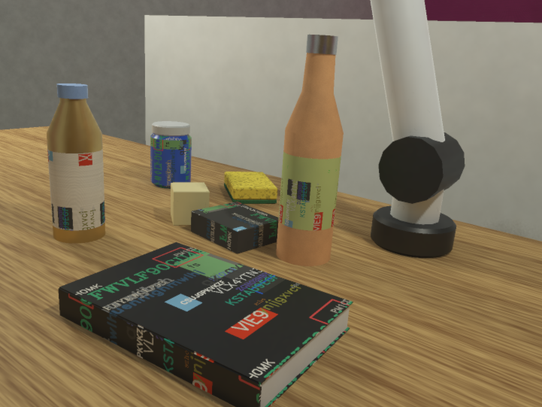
which one is more distant the sponge at <249, 187> or the bottle at <76, 168>
Format: JSON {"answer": "sponge"}
Please report the distance between the lens and the cube at <187, 201>. In cm, please. Format: JSON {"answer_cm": 62}
Please estimate how far the sponge at <249, 187> lies from the bottle at <76, 168>. In cm, please. Format: JSON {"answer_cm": 26}
